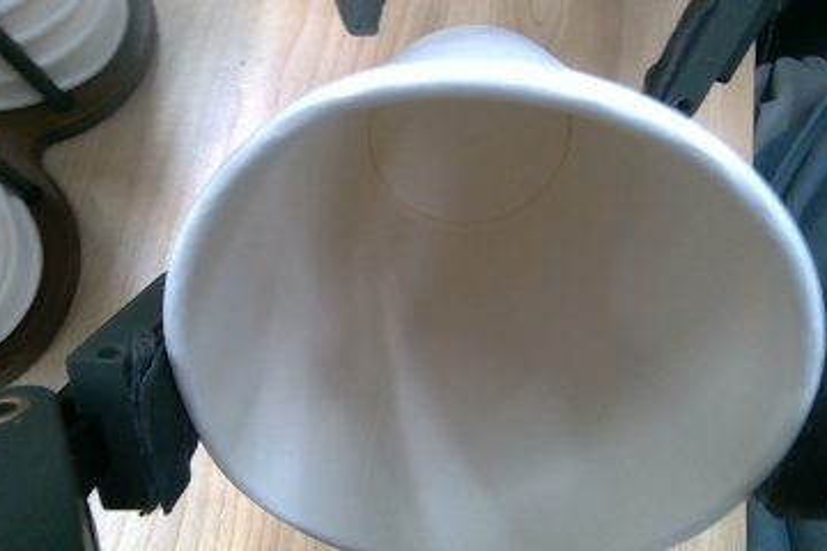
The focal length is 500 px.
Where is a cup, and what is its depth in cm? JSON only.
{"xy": [495, 304], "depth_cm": 10.3}
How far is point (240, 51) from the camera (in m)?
0.216
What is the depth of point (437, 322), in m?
0.104
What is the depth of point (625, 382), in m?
0.076
